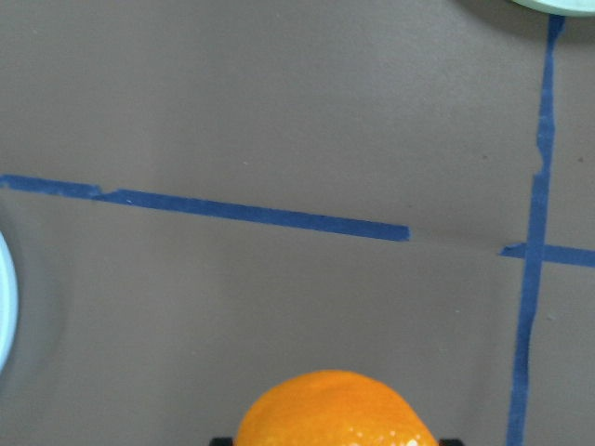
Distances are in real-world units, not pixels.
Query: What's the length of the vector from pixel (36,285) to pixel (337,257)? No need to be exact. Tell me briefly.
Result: Around 8 inches.
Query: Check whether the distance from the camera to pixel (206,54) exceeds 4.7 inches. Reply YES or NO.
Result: YES
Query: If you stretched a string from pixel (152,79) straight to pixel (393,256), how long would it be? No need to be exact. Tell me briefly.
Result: It comes to 8 inches.
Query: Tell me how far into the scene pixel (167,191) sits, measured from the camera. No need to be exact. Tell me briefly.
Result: Roughly 11 inches.
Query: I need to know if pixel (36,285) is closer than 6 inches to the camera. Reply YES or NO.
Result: NO
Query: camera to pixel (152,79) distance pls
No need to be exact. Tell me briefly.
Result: I'd say 11 inches.
